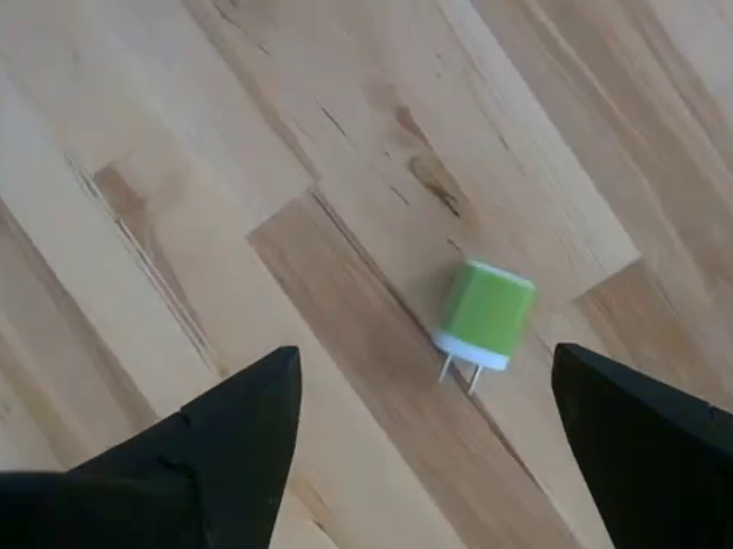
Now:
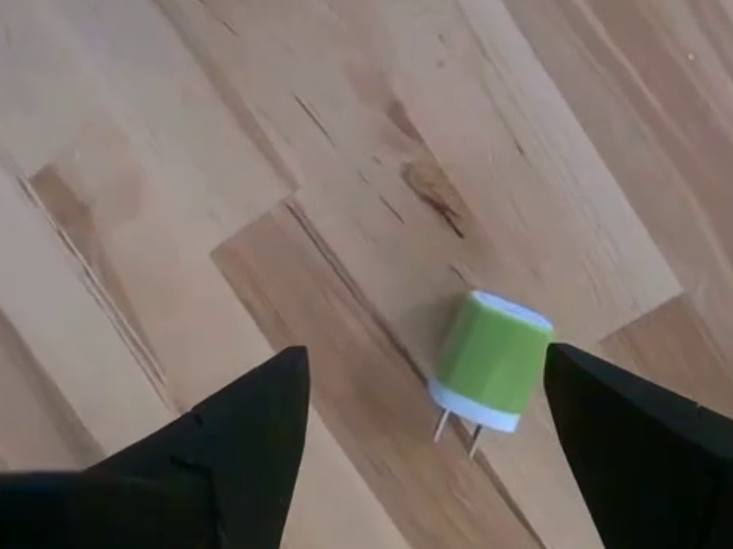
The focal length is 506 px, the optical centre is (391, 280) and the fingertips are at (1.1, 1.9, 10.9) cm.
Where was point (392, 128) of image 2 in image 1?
[400, 128]
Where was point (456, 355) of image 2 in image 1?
[454, 309]
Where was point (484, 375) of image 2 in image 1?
[479, 324]
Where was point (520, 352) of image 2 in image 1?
[508, 306]
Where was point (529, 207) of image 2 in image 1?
[513, 190]
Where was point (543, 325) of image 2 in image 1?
[526, 283]
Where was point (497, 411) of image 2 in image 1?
[490, 352]
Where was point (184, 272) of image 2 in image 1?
[224, 253]
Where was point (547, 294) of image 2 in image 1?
[529, 262]
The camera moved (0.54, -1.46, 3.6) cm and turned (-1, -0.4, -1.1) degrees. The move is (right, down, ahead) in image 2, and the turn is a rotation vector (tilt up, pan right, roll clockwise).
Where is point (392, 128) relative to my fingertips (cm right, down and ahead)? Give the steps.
Same point in image 1: (400, 128)
Lens distortion: small, but the parallax is too slight for a reliable depth
Estimated depth ≈ 17.0 cm
Right of the camera = (x - centre x) * depth / focal length = (392 - 391) * 17.0 / 506 = 0.0 cm
Down from the camera = (y - centre y) * depth / focal length = (128 - 280) * 17.0 / 506 = -5.1 cm
Offset = (right, down, depth) - fingertips = (0.0, -5.1, 17.0) - (1.1, 1.9, 10.9) = (-1.1, -7.0, 6.1) cm
Between the fingers? no
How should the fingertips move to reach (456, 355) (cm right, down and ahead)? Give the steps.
Same point in image 1: (454, 309)
Lens distortion: small
With the camera's turn undone = (454, 309) rotated by (1, 0.4, 1.1) degrees = (457, 301)
Shift in y = 301 - 355 = -54 px
Pixels from centre = 301 - 280 = 21 px
Depth = (focal length * move down - pixels from centre * move ahead) / shift = (506 * (-1.46) - 21 * 3.6) / (-54) = (-738.76 - 75.6) / (-54) = -814.36 / (-54) = 15.1 cm
Right of the camera = (x - centre x) * depth / focal length = (456 - 391) * 15.1 / 506 = 1.9 cm
Down from the camera = (y - centre y) * depth / focal length = (355 - 280) * 15.1 / 506 = 2.2 cm
Offset = (right, down, depth) - fingertips = (1.9, 2.2, 15.1) - (1.1, 1.9, 10.9) = (0.8, 0.3, 4.2) cm
Between the fingers? no
